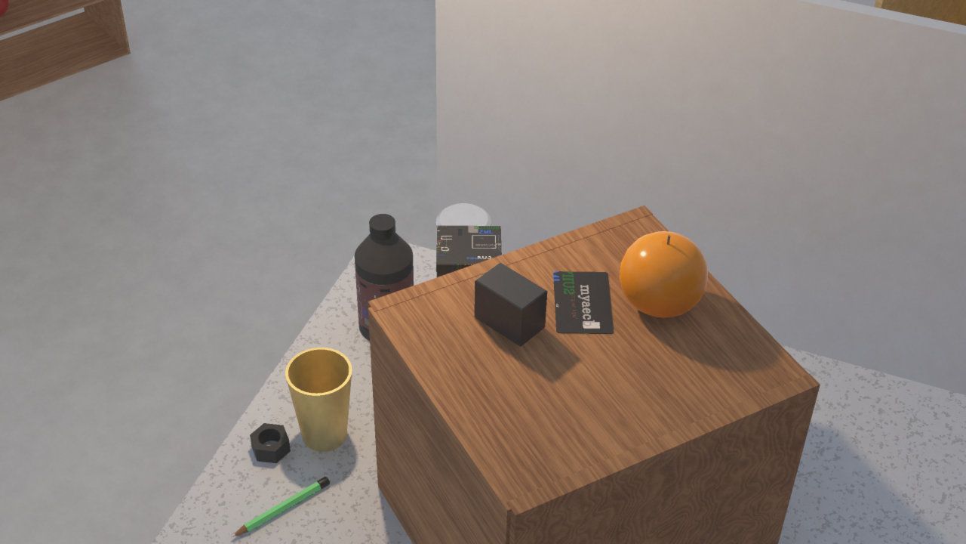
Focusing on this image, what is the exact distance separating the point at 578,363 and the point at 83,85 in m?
2.270

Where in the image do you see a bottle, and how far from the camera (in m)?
[381,266], 1.560 m

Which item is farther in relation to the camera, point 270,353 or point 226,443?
point 270,353

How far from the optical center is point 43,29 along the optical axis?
11.060 ft

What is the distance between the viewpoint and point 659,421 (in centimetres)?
119.7

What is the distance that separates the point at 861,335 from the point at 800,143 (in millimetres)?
326

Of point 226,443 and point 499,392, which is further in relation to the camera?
point 226,443

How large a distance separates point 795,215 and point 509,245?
44.7cm

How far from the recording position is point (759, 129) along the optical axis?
176.8 centimetres

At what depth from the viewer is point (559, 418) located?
119.9 centimetres

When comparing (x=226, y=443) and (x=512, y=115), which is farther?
(x=512, y=115)

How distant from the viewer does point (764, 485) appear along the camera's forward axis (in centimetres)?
129.9

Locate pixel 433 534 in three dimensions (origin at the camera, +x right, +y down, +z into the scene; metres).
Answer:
(-0.049, 0.258, 1.342)

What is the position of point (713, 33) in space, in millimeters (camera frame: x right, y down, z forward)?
(289, -298, 1704)

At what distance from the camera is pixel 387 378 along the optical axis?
4.314 feet

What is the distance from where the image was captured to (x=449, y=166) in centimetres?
200.9

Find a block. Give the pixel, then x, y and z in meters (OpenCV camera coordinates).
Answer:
(510, 304), at (0.025, 0.029, 1.238)

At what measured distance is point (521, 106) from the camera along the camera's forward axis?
1889 mm

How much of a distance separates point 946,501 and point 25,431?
1612 millimetres
